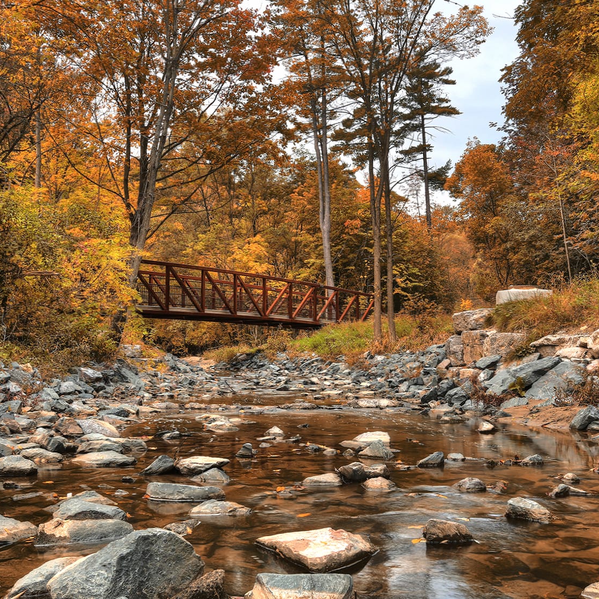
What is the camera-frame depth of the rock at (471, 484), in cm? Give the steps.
Edges: (453, 485), (486, 485)
Real size across the view: about 23.3 cm
Size in pixels = 486 - 453 = 33 px
Focal length: about 510 px
Depth = focal length * real size / size in pixels = 510 * 23.3 / 33 = 360.1 cm
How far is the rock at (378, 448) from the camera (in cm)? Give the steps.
Edges: (358, 451), (394, 455)
Real size across the view: about 33.9 cm
Size in pixels = sqrt((394 - 358)^2 + (455 - 451)^2) = 36 px
Depth = focal length * real size / size in pixels = 510 * 33.9 / 36 = 480.2 cm
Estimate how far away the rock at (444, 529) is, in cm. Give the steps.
Edges: (422, 534), (471, 534)
Real size across the view: about 25.1 cm
Size in pixels = 471 - 422 = 49 px
Depth = focal length * real size / size in pixels = 510 * 25.1 / 49 = 261.2 cm
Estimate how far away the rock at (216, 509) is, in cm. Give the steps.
Edges: (189, 511), (252, 510)
Real size across the view: about 38.3 cm
Size in pixels = sqrt((252 - 189)^2 + (511 - 510)^2) = 63 px
Depth = focal length * real size / size in pixels = 510 * 38.3 / 63 = 310.0 cm
